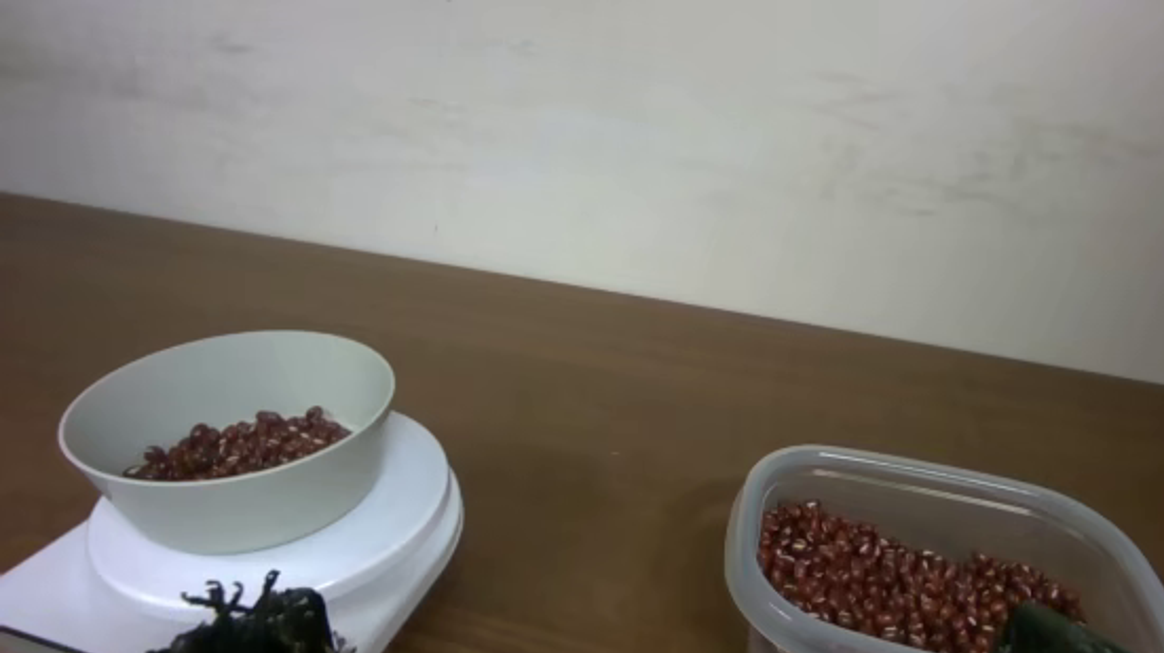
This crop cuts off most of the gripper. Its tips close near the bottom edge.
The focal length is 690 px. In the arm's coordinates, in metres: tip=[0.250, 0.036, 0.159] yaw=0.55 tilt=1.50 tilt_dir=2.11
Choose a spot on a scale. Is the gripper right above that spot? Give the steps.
Scale: pixel (96, 609)
Going straight down, the gripper lands: below the image
Gap right in the image ≈ -0.209 m
Gap up in the image ≈ 0.118 m
Image right, in the arm's axes = (cos(yaw), sin(yaw)) = (cos(0.55), sin(0.55)) = (0.853, 0.523)
Image up, in the arm's axes = (-sin(yaw), cos(yaw)) = (-0.523, 0.853)
Move = gap right × image right + gap up × image up = -0.209 × (0.853, 0.523) + 0.118 × (-0.523, 0.853) = (-0.240, -0.009) m
Goal = tip + move = (0.250, 0.036) + (-0.240, -0.009) = (0.010, 0.027) m
Length of the move = √((-0.240)² + (-0.009)²) = 0.240 m
Lined up (within 0.02 m)? 0.240 ≥ 0.02, so no
